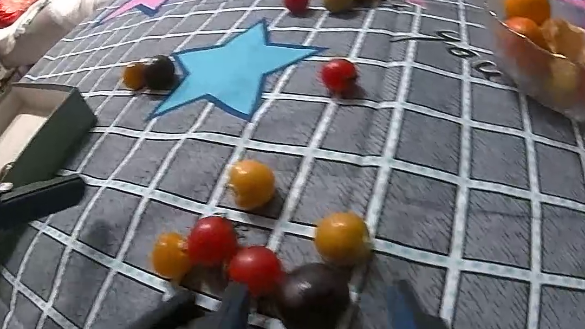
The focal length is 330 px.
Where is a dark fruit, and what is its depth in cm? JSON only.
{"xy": [312, 298], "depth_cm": 11.1}
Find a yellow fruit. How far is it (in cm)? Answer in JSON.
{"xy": [342, 240], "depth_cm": 12.3}
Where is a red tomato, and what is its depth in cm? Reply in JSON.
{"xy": [213, 245], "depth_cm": 13.0}
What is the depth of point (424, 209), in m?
0.145
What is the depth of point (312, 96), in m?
0.194
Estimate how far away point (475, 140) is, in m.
0.163
